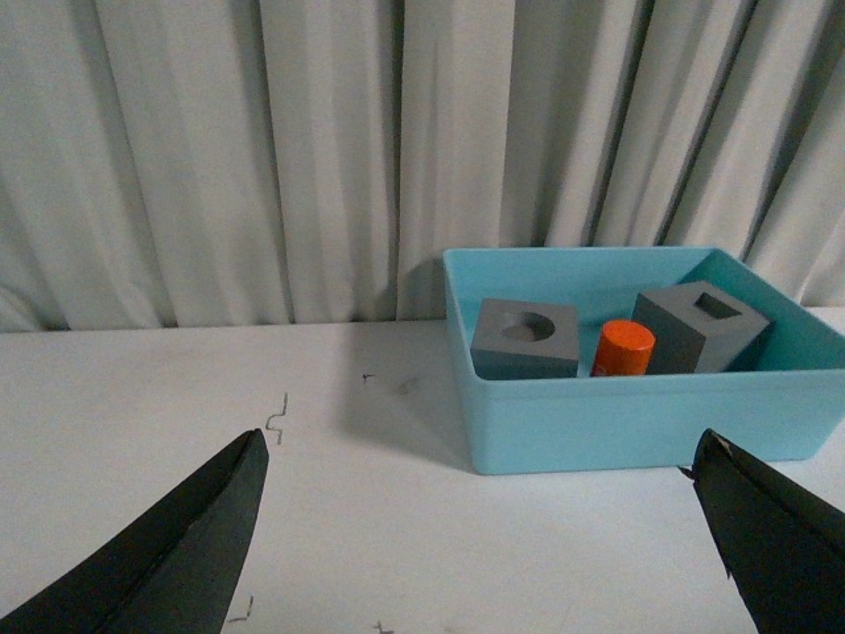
Q1. Sideways distance, fingertips to the blue box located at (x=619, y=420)? (Unit: m)
A1. Roughly 0.143 meters to the right for the blue box.

Q2. what's the forward distance to the blue box from the fingertips along the tool axis
(Unit: m)
A2. 0.235 meters or so.

Q3. In the direction the gripper is pointing, how far off is the round-recess cube? (Unit: m)
A3. Looks like 0.325 meters.

Q4. What's the fingertip-to-target distance if the target is the orange cylinder? (Unit: m)
A4. 0.383 meters in a straight line.

Q5. Is the round-recess cube on the gripper's right or left side?
A5. The answer is right.

